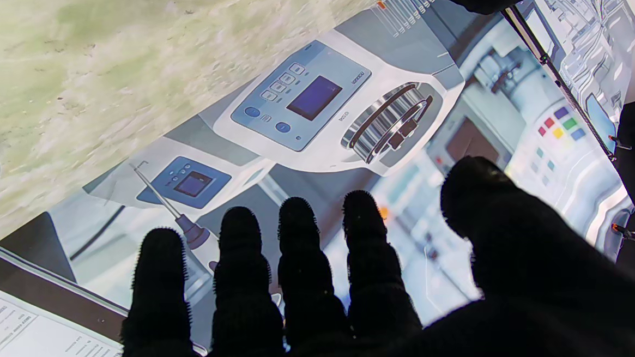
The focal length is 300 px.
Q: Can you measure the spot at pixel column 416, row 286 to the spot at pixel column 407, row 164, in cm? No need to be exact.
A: 29 centimeters
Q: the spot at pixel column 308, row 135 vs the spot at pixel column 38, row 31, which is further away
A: The spot at pixel column 308, row 135
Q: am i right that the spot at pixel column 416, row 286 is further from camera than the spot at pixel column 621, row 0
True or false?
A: False
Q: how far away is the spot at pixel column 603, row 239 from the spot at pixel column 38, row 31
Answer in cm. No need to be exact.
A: 147 centimeters
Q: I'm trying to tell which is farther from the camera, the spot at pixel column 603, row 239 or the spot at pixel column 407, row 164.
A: The spot at pixel column 603, row 239
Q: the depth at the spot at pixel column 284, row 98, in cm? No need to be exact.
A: 66 centimeters
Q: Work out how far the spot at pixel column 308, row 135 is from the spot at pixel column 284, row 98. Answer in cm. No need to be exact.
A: 10 centimeters
